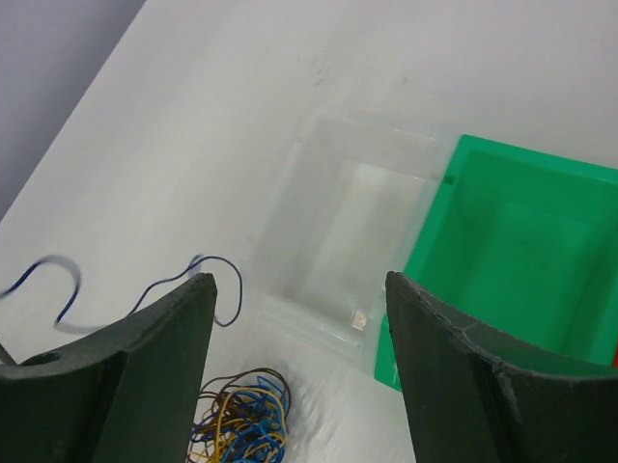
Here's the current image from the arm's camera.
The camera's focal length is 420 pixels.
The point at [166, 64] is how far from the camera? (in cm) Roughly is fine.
54
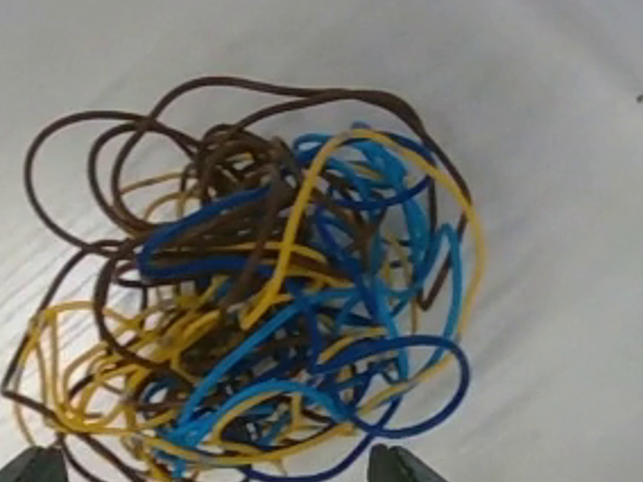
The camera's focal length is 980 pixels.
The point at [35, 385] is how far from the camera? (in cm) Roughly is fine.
25
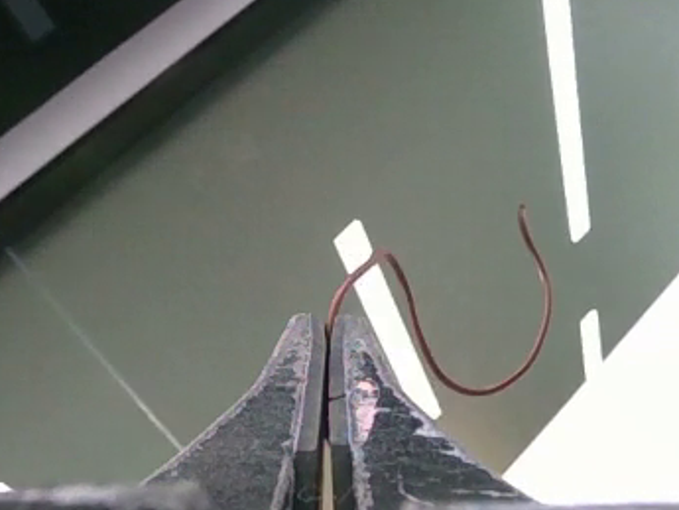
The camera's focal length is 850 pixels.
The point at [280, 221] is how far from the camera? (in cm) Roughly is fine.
131
